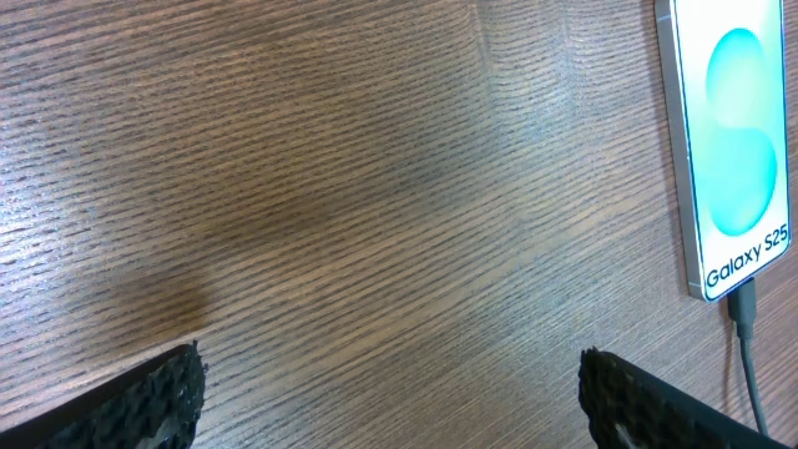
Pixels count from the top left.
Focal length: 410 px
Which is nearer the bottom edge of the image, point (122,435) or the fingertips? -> point (122,435)
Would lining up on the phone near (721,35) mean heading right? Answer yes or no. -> yes
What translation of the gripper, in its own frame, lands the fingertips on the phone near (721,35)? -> 13.5 cm right, 7.0 cm up, 11.5 cm forward
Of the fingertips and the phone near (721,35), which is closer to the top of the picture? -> the phone near (721,35)
